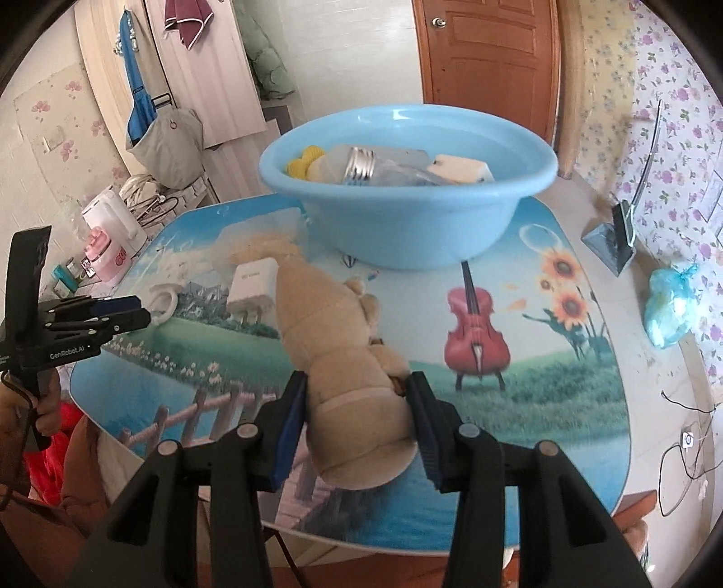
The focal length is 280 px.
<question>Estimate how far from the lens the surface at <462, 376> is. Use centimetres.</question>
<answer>15.7</answer>
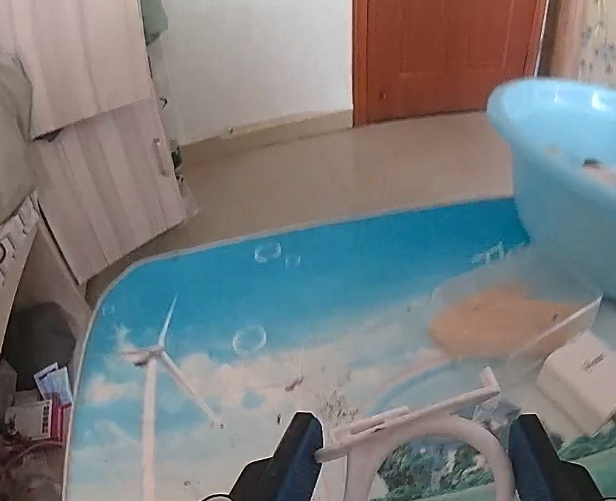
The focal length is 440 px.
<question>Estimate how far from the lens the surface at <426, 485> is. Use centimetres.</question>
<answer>16.5</answer>
